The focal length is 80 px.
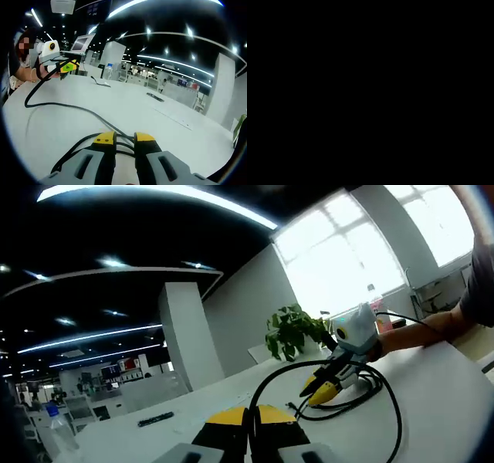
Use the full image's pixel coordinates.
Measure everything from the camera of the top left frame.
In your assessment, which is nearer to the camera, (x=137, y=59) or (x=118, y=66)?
(x=118, y=66)

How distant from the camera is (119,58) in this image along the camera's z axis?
4796 mm

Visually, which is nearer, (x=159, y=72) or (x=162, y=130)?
(x=162, y=130)

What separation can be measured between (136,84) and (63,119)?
90.2 cm

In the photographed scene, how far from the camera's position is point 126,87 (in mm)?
632

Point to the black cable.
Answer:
[57,103]

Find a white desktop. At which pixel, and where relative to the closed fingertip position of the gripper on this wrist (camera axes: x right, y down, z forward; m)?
(127, 112), offset (-0.014, 0.007, 0.125)

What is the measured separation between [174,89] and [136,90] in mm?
585

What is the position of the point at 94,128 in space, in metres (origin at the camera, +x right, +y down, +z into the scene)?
(-0.065, 0.071, 0.139)

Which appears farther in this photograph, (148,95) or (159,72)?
(159,72)

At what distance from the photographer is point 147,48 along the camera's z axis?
4.306 m

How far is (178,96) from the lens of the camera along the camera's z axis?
858 mm

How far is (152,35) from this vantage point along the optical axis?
292.0cm

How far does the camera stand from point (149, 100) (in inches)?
18.97

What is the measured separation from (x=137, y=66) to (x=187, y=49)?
3.312 meters

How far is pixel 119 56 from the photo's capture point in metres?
4.754

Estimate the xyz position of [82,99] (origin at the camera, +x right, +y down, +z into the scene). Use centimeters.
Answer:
(-14.5, 2.2, 23.2)

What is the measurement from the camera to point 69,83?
0.324 m

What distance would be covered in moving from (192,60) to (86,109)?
4.846m
